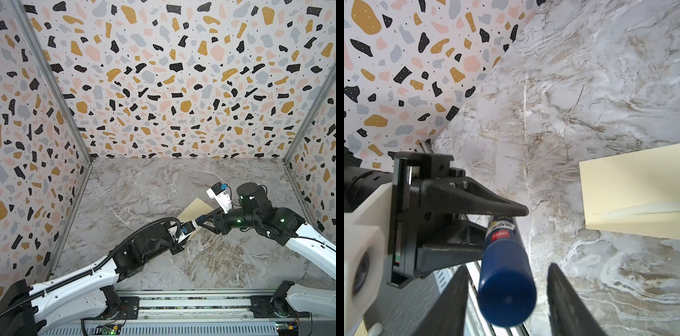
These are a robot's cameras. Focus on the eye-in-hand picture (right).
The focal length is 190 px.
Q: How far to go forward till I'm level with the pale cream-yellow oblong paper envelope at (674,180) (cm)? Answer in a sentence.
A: Along where the gripper points, the separation between its tips and the pale cream-yellow oblong paper envelope at (674,180) is 17.8 centimeters.
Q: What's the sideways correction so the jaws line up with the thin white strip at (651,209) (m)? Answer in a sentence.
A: The lateral move that lines the hand up with the thin white strip at (651,209) is 0.218 meters to the right.
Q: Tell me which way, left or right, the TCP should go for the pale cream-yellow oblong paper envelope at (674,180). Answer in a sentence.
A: With respect to the fingers, the pale cream-yellow oblong paper envelope at (674,180) is located on the right.
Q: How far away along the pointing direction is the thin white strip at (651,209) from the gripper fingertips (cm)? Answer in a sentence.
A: Projected onto the approach axis, the distance from the fingertips to the thin white strip at (651,209) comes to 16.1 centimeters.
